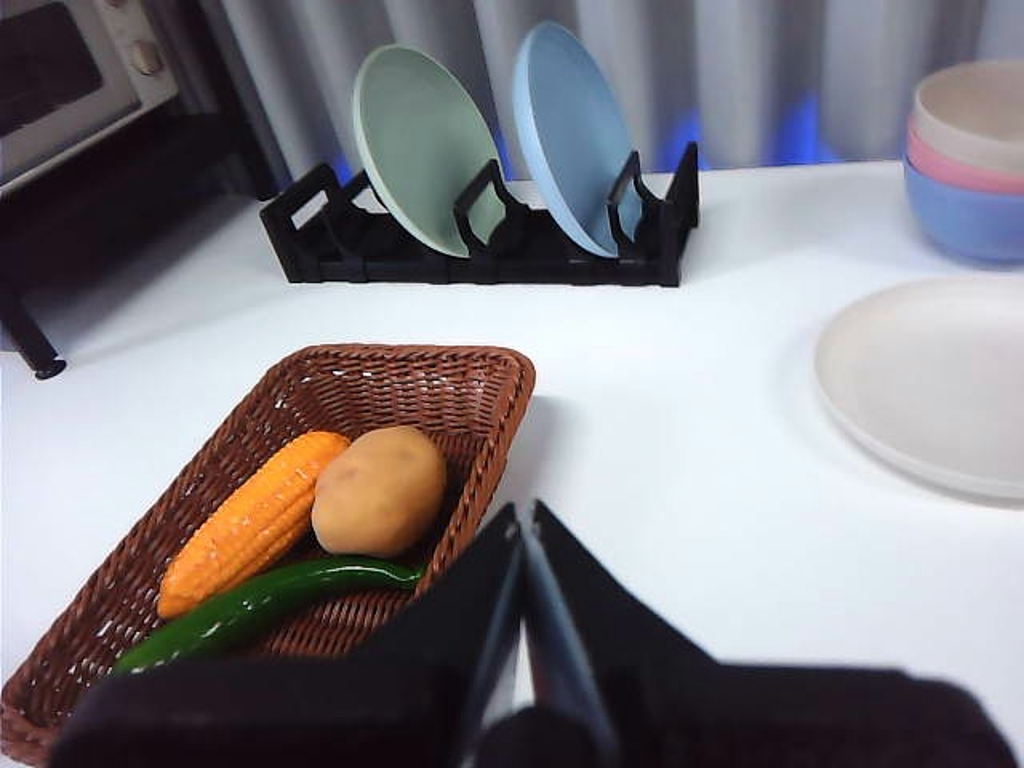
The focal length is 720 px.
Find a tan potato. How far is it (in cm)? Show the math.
Location: (381, 488)
Edge pixels: (373, 556), (385, 429)
Apparent size = √((385 - 373)² + (556 - 429)²) = 128 px
Real size ≈ 7.2 cm
Depth = focal length · real size / apparent size = 720 · 7.2 / 128 = 40.5 cm
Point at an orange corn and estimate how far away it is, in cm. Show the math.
Location: (264, 516)
Edge pixels: (228, 499), (280, 555)
Apparent size = √((280 - 228)² + (555 - 499)²) = 76 px
Real size ≈ 4.3 cm
Depth = focal length · real size / apparent size = 720 · 4.3 / 76 = 40.7 cm
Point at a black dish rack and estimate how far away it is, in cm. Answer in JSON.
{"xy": [349, 244], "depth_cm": 72.4}
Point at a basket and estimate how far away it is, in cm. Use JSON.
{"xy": [464, 396], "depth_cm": 48.1}
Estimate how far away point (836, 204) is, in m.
0.669
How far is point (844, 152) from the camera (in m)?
0.735
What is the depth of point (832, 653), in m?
0.343
